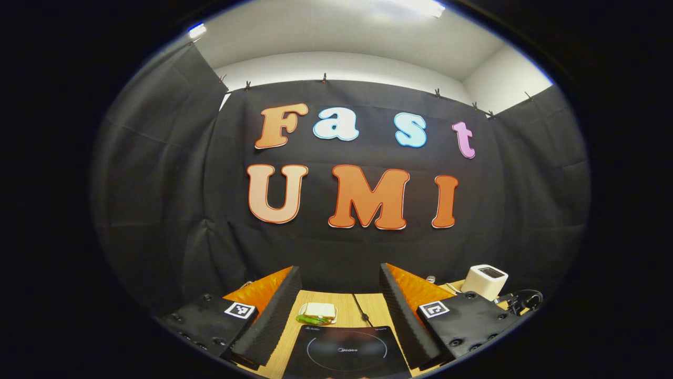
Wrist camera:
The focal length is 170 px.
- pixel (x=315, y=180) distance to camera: 750 mm.
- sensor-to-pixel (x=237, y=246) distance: 735 mm.
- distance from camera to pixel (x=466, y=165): 718 mm.
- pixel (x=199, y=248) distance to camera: 570 mm.
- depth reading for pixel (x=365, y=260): 708 mm.
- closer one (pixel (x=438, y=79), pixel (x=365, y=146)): Pixel (x=365, y=146).
